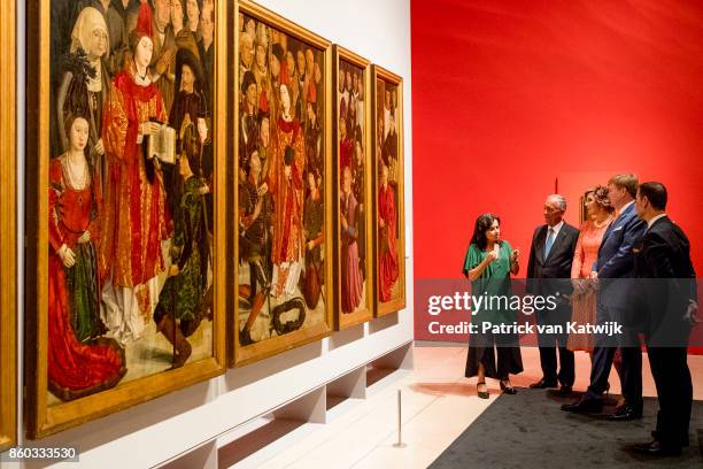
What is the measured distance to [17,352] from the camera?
126 inches

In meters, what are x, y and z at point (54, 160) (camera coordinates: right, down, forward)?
(-1.32, -0.33, 3.32)

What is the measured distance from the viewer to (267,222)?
5.30 metres

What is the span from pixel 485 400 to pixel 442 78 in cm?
522

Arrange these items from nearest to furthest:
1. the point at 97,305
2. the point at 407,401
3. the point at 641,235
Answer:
the point at 97,305
the point at 641,235
the point at 407,401

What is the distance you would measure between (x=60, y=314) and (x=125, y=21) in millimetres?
1524

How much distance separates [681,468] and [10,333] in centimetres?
433

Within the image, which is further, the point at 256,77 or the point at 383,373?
the point at 383,373

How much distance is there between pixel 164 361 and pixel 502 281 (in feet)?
13.3

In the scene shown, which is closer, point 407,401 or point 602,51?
point 407,401

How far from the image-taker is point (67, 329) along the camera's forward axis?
3.40 metres

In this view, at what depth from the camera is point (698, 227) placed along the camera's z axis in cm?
971

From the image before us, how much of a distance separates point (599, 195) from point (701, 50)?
12.6ft

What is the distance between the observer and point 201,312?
4.44 metres

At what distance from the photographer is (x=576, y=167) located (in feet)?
33.4

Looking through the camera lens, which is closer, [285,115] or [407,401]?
[285,115]

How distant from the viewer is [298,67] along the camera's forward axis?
5.76 metres

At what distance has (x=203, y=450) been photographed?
4.75m

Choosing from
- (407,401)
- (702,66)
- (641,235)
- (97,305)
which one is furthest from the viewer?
(702,66)

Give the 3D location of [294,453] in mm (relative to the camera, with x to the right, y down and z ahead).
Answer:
(-423, 1628, 5570)

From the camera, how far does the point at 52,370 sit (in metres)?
3.32

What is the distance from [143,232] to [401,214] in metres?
4.61

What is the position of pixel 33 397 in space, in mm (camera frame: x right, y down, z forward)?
(-1365, 698, 3217)
